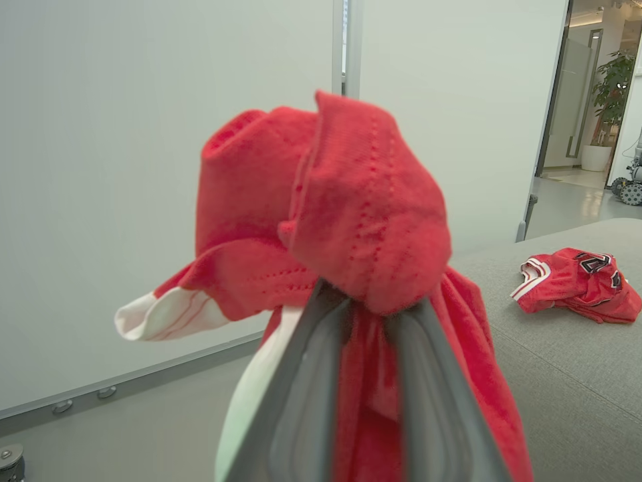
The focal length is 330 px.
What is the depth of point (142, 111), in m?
0.614
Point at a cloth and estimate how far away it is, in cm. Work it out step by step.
Position in the image: (576, 280)
Edge pixels: (575, 311), (583, 251)
Size in the image = √((583 - 575)² + (311 - 251)²) = 61 px
Real size ≈ 9.7 cm
Depth = focal length · real size / size in the image = 330 · 9.7 / 61 = 52.5 cm
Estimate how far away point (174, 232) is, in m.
0.710
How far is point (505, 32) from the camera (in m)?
1.125
